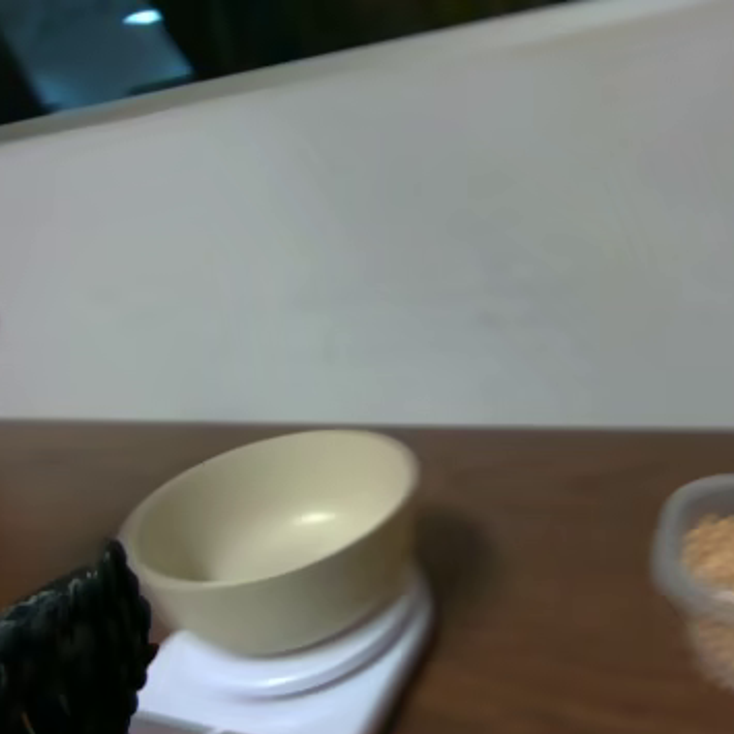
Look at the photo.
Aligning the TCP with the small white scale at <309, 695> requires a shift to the left.
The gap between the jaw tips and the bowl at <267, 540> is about 0.397 metres.
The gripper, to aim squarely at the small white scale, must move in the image down.
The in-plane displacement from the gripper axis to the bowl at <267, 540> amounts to 0.135 metres to the left and 0.227 metres down.
